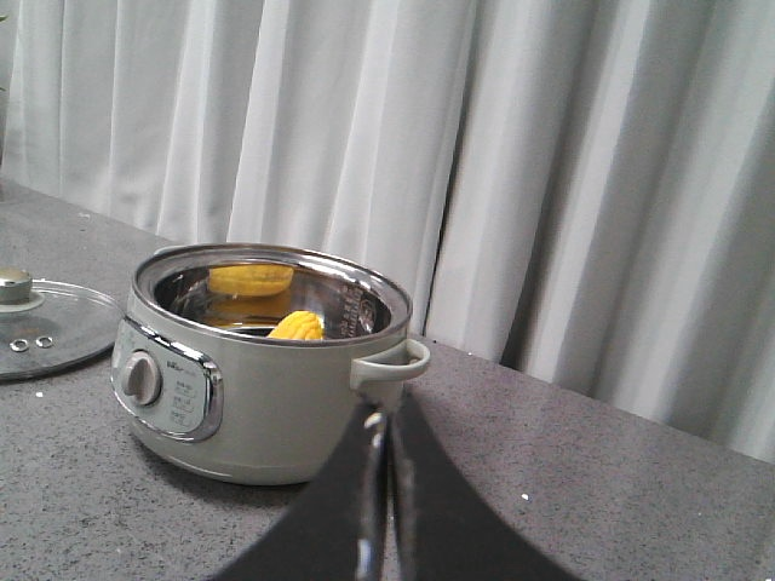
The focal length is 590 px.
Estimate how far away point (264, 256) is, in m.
0.624
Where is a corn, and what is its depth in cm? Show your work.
Location: (244, 279)
Edge pixels: (208, 280), (291, 280)
Size in the image = 291 - 208 = 83 px
Actual size: about 8.4 cm
Distance from the camera = focal length * actual size / size in the image = 590 * 8.4 / 83 = 59.7 cm
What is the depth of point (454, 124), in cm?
75.5
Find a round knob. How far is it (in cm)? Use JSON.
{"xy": [141, 374], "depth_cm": 43.3}
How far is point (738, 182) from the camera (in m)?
0.627
